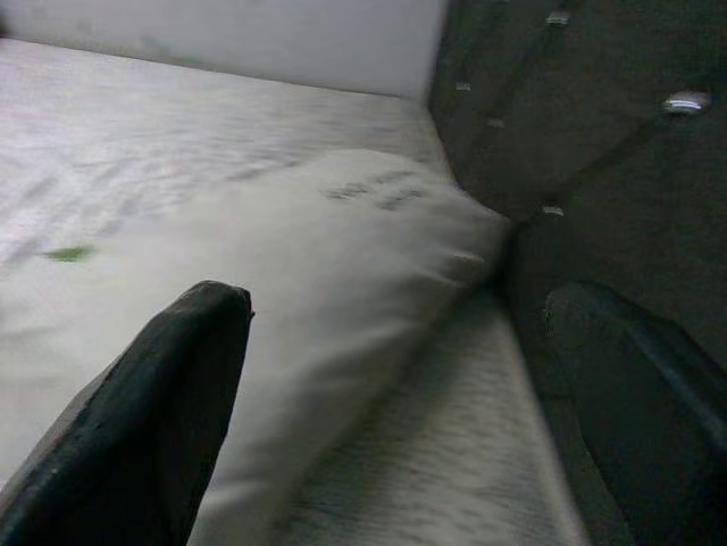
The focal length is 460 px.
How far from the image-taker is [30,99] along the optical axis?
1.01 metres

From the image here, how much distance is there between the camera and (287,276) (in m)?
0.41

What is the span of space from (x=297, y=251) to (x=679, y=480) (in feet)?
1.27

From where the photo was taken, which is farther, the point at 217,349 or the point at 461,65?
the point at 461,65

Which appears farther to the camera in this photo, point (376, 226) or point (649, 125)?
point (376, 226)

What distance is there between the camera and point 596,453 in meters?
0.09

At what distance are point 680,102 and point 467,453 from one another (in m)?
0.37

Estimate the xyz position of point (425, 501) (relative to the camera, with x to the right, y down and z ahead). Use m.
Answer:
(0.052, 0.214, 0.429)

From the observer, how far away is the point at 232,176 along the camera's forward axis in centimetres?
86.9

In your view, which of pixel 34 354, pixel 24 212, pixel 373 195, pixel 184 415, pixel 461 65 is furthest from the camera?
pixel 461 65

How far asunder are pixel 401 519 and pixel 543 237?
0.35 m

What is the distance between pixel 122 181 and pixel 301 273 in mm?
551

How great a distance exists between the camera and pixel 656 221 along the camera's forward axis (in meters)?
0.38

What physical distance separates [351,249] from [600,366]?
0.38 m

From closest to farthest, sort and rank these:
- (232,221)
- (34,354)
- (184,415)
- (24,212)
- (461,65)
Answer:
(184,415) → (34,354) → (232,221) → (24,212) → (461,65)

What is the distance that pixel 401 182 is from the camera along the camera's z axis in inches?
23.17

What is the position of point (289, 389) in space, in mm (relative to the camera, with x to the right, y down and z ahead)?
(-60, 89, 344)

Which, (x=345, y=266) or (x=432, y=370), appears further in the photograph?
(x=432, y=370)

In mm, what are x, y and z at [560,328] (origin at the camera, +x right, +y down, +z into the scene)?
(41, 12, 99)

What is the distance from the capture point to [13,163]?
0.79 meters

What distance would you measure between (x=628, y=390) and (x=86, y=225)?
768 mm

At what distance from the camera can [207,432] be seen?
7.9 centimetres

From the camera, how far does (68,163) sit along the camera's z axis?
0.82 m
